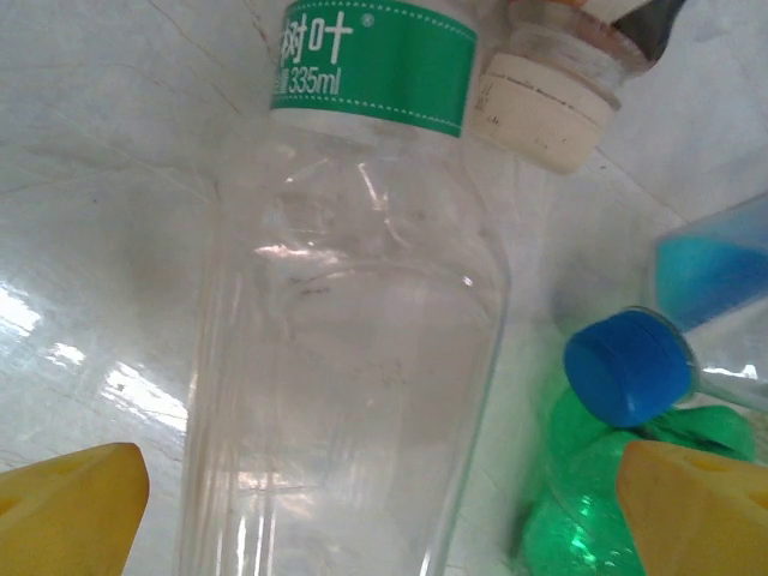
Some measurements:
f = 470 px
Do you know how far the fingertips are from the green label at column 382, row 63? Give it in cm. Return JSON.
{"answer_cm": 7.7}
